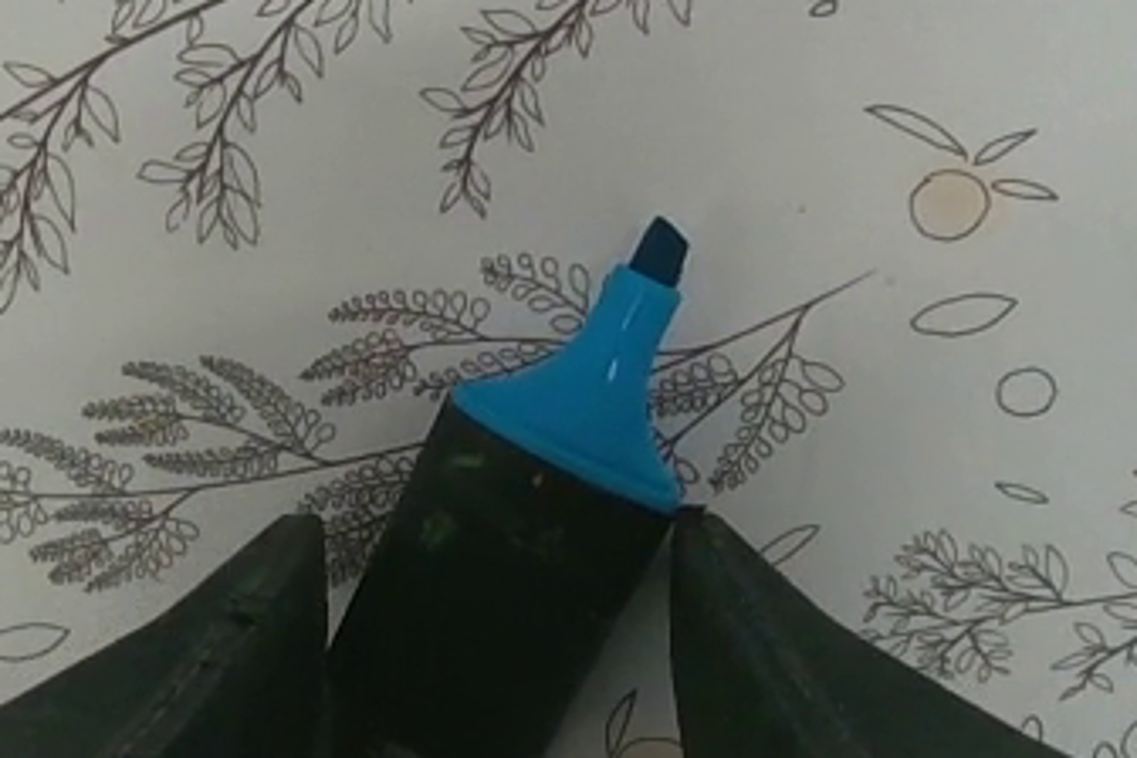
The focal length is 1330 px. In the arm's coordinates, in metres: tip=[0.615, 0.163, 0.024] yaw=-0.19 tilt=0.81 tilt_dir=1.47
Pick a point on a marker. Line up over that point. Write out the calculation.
Marker: at (532, 512)
Where the gripper would land: (496, 544)
Gap right in the picture ≈ 0.005 m
Gap up in the picture ≈ 0.005 m
Picture right, in the arm's axes = (cos(yaw), sin(yaw)) = (cos(-0.19), sin(-0.19)) = (0.982, -0.189)
Picture up, in the arm's axes = (-sin(yaw), cos(yaw)) = (0.189, 0.982)
Move = gap right * picture right + gap up * picture up = 0.005 * (0.982, -0.189) + 0.005 * (0.189, 0.982) = (0.006, 0.004) m
Goal = tip + move = (0.615, 0.163) + (0.006, 0.004) = (0.621, 0.167) m
Length of the move = sqrt(0.006^2 + 0.004^2) = 0.007 m
Lined up to begin with (within 0.02 m)? 0.007 < 0.02, so yes
